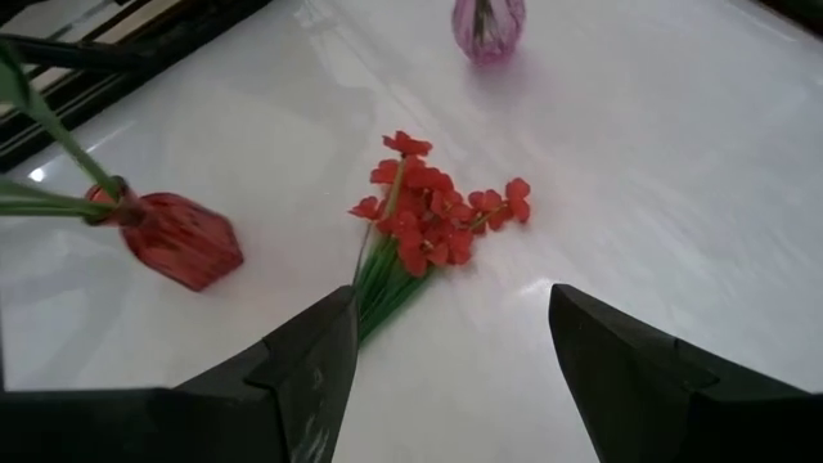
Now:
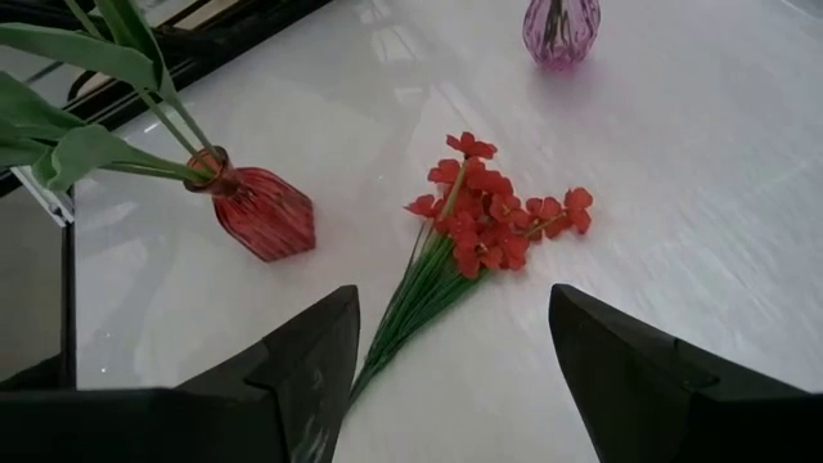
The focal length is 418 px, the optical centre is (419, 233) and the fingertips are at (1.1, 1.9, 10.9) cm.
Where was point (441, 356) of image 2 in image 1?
[403, 359]
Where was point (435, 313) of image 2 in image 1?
[387, 314]
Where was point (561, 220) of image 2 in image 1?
[502, 211]
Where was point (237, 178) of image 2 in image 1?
[142, 206]
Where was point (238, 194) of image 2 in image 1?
[147, 223]
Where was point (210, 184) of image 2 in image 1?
[111, 216]
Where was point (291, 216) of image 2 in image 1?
[211, 237]
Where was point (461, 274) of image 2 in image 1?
[408, 273]
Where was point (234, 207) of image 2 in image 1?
[146, 237]
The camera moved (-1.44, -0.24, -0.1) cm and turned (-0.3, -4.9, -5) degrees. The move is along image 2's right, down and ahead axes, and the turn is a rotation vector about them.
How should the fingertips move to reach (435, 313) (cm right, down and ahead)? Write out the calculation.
In image 1: (387, 314)
Lens distortion: small
Without the rotation = (387, 314) rotated by (0.3, 4.9, 5) degrees = (416, 310)
Shift in x = 416 - 435 = -19 px
Pixels from centre = 416 - 419 = -3 px
Depth = (focal length · move right - pixels from centre · move ahead) / shift = (418 · (-1.44) - (-3) · (-0.1)) / (-19) = (-601.92 - 0.3) / (-19) = -602.22 / (-19) = 31.7 cm
Right of the camera = (x - centre x) · depth / focal length = (435 - 419) · 31.7 / 418 = 1.2 cm
Down from the camera = (y - centre y) · depth / focal length = (313 - 233) · 31.7 / 418 = 6.1 cm
Offset = (right, down, depth) - fingertips = (1.2, 6.1, 31.7) - (1.1, 1.9, 10.9) = (0.1, 4.2, 20.8) cm
Would closing now pinch that exact spot? no
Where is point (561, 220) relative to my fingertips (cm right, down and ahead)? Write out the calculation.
In image 1: (502, 211)
Lens distortion: small
Without the rotation = (502, 211) rotated by (0.3, 4.9, 5) degrees = (542, 217)
Shift in x = 542 - 561 = -19 px
Pixels from centre = 542 - 419 = 123 px
Depth = (focal length · move right - pixels from centre · move ahead) / shift = (418 · (-1.44) - 123 · (-0.1)) / (-19) = (-601.92 - (-12.3)) / (-19) = -589.62 / (-19) = 31.0 cm
Right of the camera = (x - centre x) · depth / focal length = (561 - 419) · 31.0 / 418 = 10.5 cm
Down from the camera = (y - centre y) · depth / focal length = (220 - 233) · 31.0 / 418 = -1.0 cm
Offset = (right, down, depth) - fingertips = (10.5, -1.0, 31.0) - (1.1, 1.9, 10.9) = (9.4, -2.9, 20.1) cm
Would closing now pinch that exact spot? no
